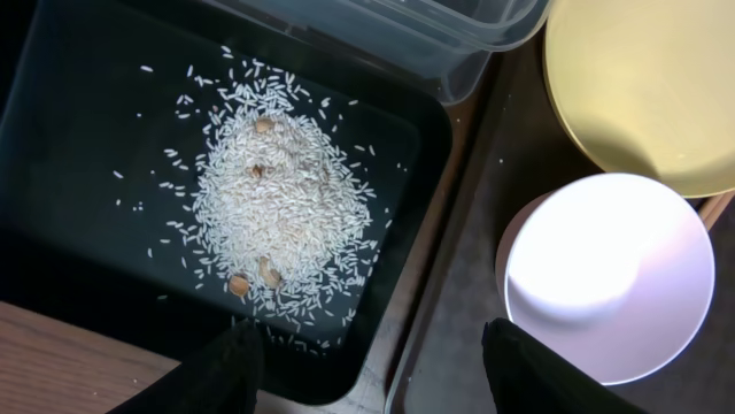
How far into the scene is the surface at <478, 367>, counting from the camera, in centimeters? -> Its depth is about 25.6 cm.
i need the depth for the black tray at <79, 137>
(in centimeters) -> The camera is 23.1 cm from the black tray at <79, 137>.
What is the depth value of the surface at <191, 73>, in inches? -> The depth is 9.0 in.
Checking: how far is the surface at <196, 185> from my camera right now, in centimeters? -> 23.6 cm from the camera.
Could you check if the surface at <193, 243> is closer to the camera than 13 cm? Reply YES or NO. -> NO.
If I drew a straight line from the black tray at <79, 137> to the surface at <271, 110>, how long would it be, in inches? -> Roughly 4.8 in in a straight line.
